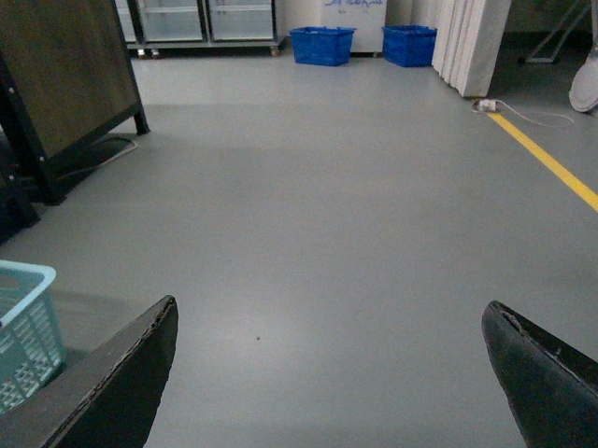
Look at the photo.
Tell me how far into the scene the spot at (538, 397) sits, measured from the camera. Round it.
8 cm.
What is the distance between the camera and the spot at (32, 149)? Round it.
112 cm.
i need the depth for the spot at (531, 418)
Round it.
8 cm.
